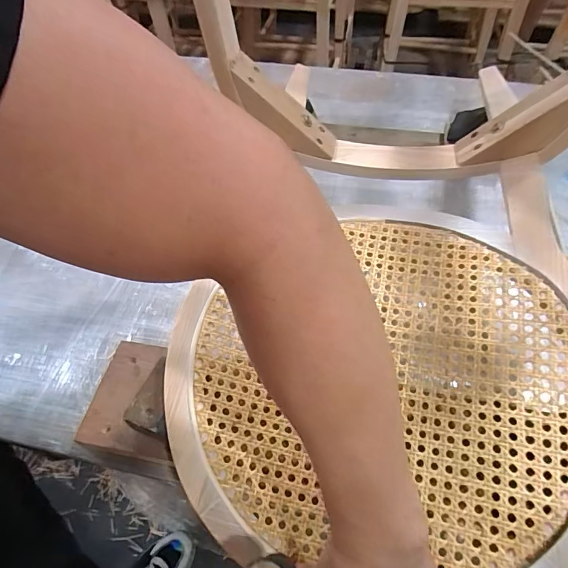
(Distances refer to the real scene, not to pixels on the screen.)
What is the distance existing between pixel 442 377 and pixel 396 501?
0.208m

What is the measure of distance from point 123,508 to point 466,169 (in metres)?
1.163

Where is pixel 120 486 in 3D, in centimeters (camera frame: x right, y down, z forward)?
(-46.1, 57.0, 114.8)

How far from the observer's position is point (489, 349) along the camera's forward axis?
43.4 cm

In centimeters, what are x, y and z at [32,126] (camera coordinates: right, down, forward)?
(-8.3, -5.1, 13.8)

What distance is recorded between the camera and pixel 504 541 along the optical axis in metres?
0.361

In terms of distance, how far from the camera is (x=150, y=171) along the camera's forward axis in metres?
0.163

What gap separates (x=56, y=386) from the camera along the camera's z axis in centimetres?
52.3

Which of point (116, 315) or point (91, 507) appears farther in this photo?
point (91, 507)

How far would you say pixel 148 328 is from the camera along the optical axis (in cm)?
57.7

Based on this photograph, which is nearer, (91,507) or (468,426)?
(468,426)

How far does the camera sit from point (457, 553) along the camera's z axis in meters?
0.365

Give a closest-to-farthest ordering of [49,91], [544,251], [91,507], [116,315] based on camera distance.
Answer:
[49,91] → [544,251] → [116,315] → [91,507]

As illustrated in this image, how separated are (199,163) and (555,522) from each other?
41.6cm

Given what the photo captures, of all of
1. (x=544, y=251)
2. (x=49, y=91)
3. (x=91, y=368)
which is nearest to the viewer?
(x=49, y=91)

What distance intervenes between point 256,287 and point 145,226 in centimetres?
5.6

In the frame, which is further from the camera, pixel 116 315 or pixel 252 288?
pixel 116 315

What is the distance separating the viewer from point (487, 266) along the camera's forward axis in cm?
48.4

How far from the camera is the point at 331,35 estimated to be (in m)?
2.090

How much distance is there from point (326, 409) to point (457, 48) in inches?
92.70

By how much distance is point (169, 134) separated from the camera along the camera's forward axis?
161mm

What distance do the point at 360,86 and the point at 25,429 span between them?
3.253 ft

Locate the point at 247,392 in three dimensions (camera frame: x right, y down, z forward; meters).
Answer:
(-0.038, 0.114, 0.432)
